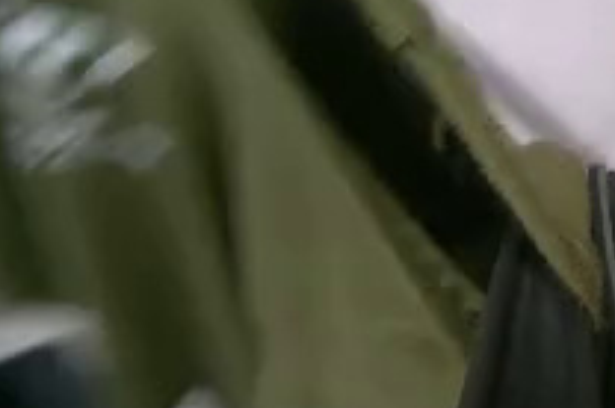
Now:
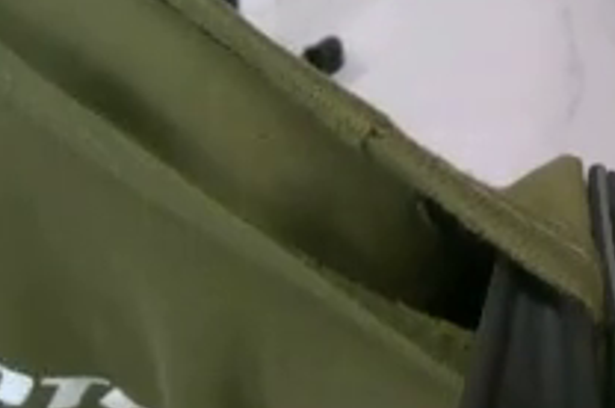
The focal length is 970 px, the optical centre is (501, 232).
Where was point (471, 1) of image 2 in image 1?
out of view
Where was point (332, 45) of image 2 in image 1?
out of view
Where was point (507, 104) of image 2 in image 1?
out of view
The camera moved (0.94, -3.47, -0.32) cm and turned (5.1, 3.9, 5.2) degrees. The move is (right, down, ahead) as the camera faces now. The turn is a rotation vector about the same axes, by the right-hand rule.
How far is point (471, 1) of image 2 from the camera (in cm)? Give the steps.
Match in image 1: out of view, so can't triangulate
Depth ≈ 150.9 cm
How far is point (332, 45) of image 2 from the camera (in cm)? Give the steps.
Match in image 1: out of view, so can't triangulate
Depth ≈ 136.2 cm
